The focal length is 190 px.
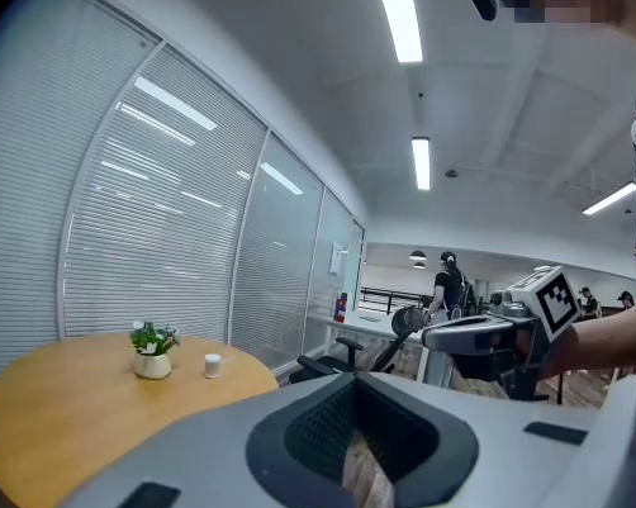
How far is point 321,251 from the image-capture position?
2.629 m

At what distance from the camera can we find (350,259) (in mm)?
3589

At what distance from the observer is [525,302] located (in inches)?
5.50

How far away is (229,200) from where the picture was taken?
143.4cm

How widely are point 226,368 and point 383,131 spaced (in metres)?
3.346

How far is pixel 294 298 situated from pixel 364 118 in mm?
2693

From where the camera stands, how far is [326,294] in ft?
9.216

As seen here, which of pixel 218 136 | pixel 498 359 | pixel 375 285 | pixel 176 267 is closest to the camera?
pixel 498 359

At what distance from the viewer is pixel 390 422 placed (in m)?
0.064

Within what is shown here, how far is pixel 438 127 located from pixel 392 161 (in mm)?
1108

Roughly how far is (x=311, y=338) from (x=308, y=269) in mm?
983

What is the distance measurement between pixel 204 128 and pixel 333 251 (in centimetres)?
221.4

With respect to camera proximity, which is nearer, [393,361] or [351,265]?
[393,361]

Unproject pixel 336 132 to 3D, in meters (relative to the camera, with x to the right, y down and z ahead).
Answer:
(0.224, -1.841, 2.653)

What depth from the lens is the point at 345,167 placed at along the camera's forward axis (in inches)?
118.73

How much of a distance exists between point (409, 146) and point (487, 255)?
271.7cm

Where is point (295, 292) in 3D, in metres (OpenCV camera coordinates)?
(-0.262, 0.437, 2.191)

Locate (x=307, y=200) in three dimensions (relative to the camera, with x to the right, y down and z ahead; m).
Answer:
(-0.135, -0.636, 2.276)

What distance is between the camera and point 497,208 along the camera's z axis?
288.2cm

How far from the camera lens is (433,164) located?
9.712 feet

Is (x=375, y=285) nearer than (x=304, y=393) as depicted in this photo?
No

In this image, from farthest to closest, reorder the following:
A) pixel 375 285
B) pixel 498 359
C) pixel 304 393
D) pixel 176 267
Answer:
1. pixel 375 285
2. pixel 176 267
3. pixel 498 359
4. pixel 304 393

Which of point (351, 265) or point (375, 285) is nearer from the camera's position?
point (351, 265)
